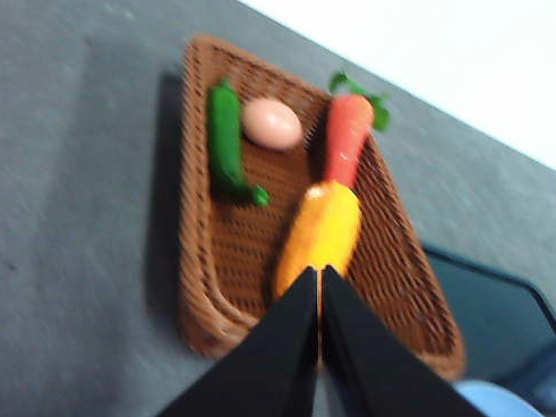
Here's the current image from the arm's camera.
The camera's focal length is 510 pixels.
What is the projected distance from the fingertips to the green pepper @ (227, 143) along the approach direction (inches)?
10.5
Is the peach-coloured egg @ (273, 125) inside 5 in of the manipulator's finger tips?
no
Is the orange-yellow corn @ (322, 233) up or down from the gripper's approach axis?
down
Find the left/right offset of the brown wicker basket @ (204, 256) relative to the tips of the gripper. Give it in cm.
5.9 to the left
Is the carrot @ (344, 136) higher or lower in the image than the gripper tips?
higher
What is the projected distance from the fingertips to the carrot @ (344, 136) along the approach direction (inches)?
13.4
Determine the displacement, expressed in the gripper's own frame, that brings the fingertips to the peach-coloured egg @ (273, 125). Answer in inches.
1.6 to the left, 2.4 down, 12.8 forward
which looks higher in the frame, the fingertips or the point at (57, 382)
the fingertips
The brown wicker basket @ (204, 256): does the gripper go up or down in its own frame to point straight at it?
down
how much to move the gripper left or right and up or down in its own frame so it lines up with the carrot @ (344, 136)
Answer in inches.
0.9 to the right, 3.0 down
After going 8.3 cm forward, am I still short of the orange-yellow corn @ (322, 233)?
yes
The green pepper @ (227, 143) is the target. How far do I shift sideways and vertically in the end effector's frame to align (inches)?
2.8 to the left, 2.3 down
